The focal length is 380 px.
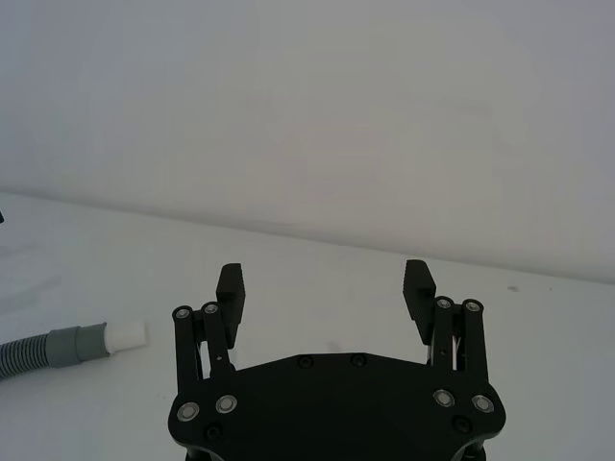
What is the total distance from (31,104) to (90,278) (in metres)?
0.22

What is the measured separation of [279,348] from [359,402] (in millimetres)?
200

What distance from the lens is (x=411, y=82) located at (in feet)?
1.06

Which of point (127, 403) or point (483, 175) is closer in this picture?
point (127, 403)

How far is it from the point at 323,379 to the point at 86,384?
227mm

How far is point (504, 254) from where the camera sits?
1.291 feet

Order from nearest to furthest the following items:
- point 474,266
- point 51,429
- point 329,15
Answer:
point 51,429, point 329,15, point 474,266

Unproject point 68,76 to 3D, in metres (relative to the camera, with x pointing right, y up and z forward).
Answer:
(-0.247, 0.158, 0.384)

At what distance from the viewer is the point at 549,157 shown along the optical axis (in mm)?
334

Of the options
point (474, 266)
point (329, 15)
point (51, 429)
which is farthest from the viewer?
point (474, 266)

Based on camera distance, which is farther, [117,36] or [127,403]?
[117,36]

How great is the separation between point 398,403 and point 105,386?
236 mm

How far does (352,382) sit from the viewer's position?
0.11 meters

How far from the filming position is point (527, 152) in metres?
0.34

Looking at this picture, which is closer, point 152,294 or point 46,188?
point 152,294

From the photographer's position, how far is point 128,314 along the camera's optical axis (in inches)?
12.34

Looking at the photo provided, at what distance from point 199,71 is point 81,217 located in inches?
8.80

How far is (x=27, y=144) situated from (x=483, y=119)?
49.6cm

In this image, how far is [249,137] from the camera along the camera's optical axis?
38.0 centimetres

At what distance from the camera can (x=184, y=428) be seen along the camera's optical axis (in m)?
0.10

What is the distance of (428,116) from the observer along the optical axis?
1.101ft

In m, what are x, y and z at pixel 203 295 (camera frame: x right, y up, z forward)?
(-0.095, -0.058, 0.337)

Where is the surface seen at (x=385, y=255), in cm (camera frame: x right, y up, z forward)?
(8.1, -2.7, 39.9)
